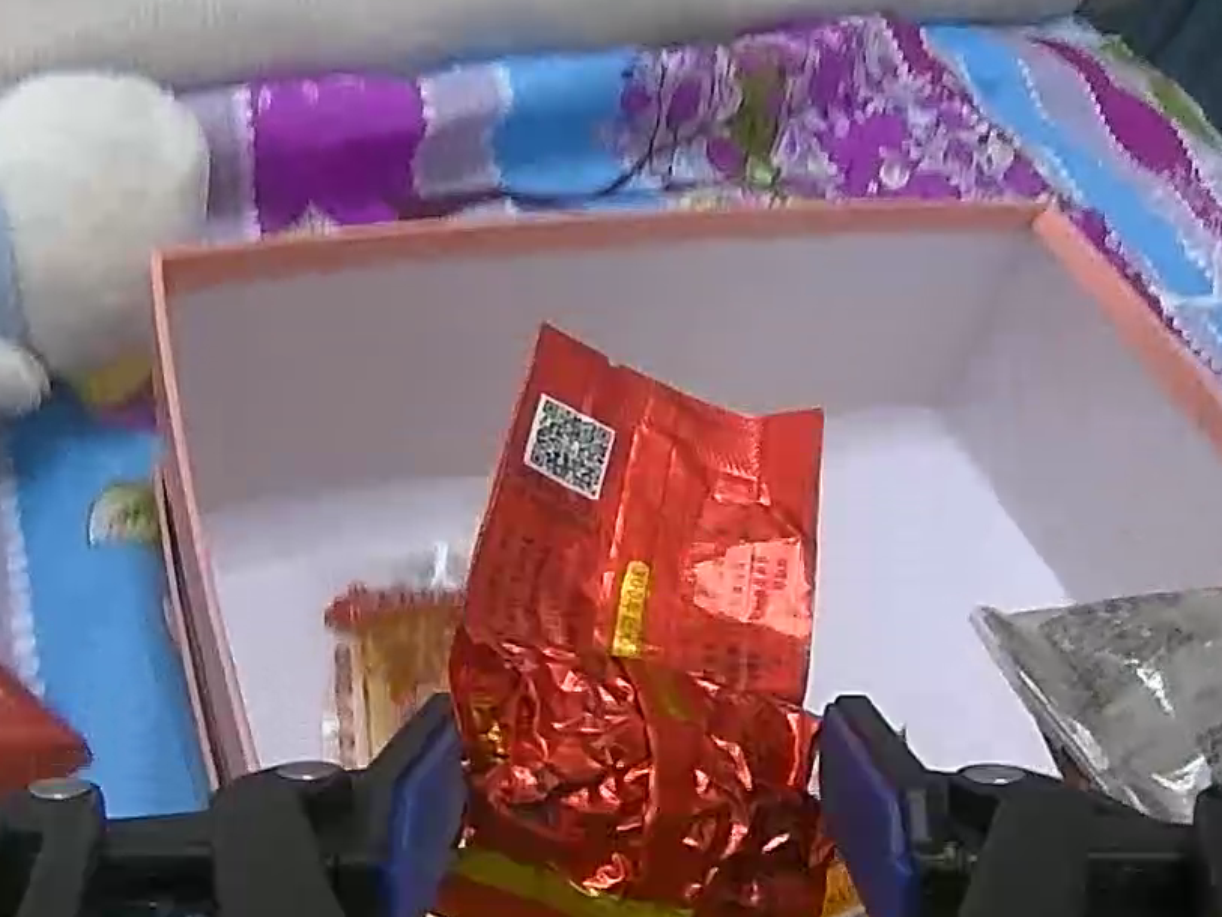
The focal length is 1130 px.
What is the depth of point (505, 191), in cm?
50.6
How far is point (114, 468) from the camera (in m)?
0.357
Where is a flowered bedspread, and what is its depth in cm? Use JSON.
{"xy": [24, 528], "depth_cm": 33.4}
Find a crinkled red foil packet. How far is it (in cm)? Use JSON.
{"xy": [635, 638], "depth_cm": 15.4}
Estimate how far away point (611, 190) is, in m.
0.535
